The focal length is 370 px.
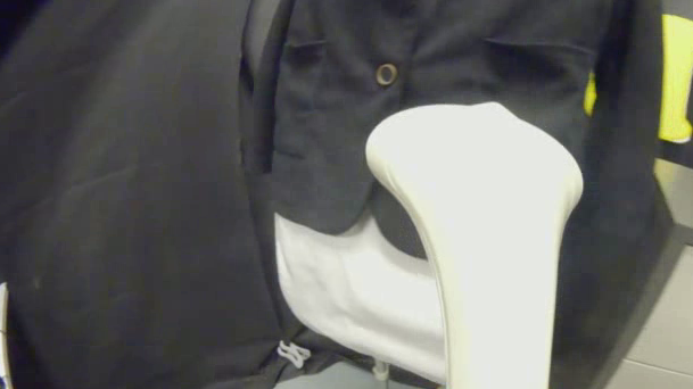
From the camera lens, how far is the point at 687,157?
20.17 inches

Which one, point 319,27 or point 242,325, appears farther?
point 242,325

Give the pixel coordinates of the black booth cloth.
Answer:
[126, 210]

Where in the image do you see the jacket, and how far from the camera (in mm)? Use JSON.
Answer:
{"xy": [445, 30], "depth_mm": 310}

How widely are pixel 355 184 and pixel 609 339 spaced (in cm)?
30.7

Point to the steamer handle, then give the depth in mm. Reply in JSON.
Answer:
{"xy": [491, 337], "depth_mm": 106}

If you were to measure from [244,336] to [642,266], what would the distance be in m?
1.345

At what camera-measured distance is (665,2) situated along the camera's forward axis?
1.416 feet

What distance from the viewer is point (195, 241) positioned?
1.071 metres

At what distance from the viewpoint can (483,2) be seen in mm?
288

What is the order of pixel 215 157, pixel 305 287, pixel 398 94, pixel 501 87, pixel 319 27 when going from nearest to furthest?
pixel 501 87 < pixel 398 94 < pixel 319 27 < pixel 305 287 < pixel 215 157

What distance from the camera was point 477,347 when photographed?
106 millimetres

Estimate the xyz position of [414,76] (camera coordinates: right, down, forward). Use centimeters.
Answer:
(5.5, -13.0, 33.4)

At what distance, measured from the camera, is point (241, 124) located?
104.3cm

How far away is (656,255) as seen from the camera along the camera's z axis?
20.6 cm

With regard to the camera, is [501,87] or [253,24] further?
[253,24]

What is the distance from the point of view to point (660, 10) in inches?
8.67

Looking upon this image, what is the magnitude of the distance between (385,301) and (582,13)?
398mm

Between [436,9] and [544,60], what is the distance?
0.125 metres

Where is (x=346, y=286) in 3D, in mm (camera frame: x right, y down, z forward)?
(-3, 120, 419)
